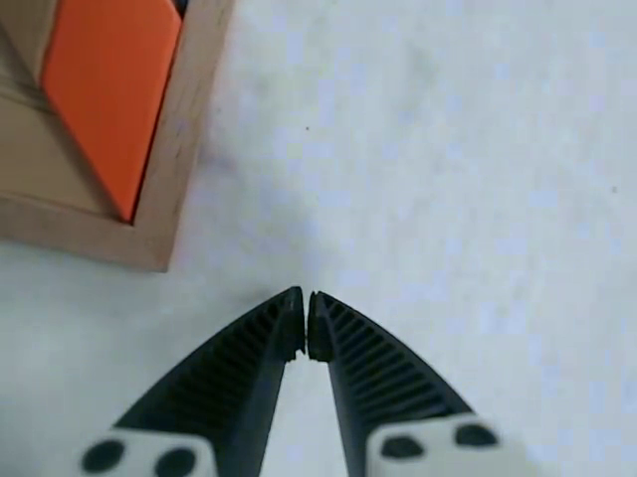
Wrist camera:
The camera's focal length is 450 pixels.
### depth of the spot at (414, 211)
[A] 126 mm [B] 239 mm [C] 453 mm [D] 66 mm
[A] 126 mm

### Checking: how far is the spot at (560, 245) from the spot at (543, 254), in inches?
0.2 in

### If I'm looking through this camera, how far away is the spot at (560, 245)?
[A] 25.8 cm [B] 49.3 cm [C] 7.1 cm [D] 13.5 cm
[D] 13.5 cm

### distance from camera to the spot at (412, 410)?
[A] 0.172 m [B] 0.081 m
[B] 0.081 m

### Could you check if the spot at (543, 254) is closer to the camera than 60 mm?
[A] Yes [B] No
[B] No

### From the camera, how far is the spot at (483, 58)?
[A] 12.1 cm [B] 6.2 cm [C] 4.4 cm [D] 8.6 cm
[A] 12.1 cm

